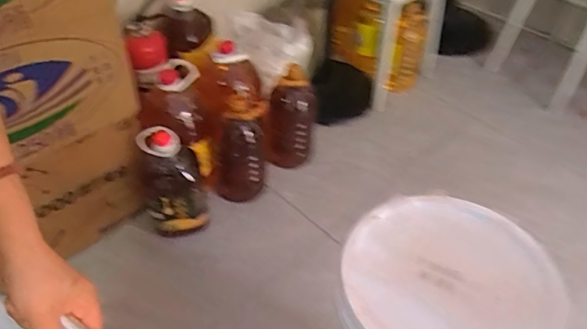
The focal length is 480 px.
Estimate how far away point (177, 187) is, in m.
1.283
